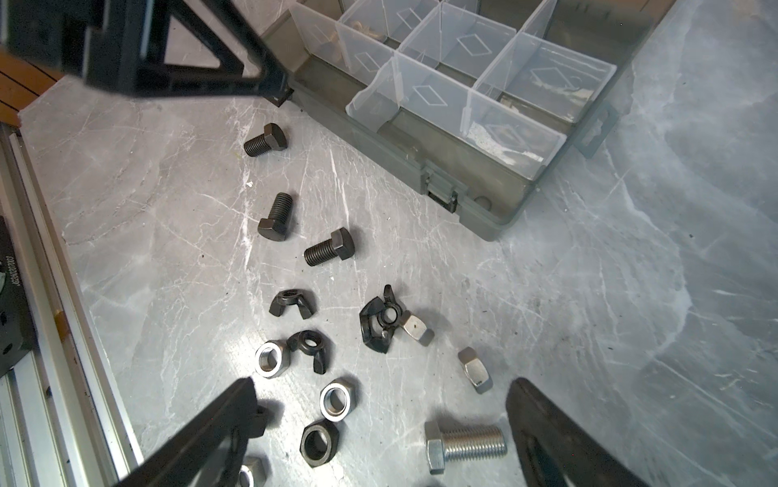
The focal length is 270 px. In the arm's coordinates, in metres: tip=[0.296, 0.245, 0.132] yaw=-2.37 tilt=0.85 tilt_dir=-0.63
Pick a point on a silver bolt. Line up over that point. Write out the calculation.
Silver bolt: at (468, 443)
Where the gripper would land: (406, 367)
Offset right in the image: about 0.038 m
Offset up in the image: about -0.040 m
Image right, in the arm's axes = (cos(yaw), sin(yaw)) = (cos(-2.37), sin(-2.37)) = (-0.717, -0.697)
Image up, in the arm's axes = (-sin(yaw), cos(yaw)) = (0.697, -0.717)
Move = offset right * image right + offset up * image up = 0.038 * (-0.717, -0.697) + (-0.040) * (0.697, -0.717) = (-0.055, 0.002) m
Goal = tip + move = (0.296, 0.245) + (-0.055, 0.002) = (0.241, 0.247) m
Distance to move = sqrt((-0.055)^2 + 0.002^2) = 0.055 m
Lined up already (within 0.02 m)? 0.055 >= 0.02, so no
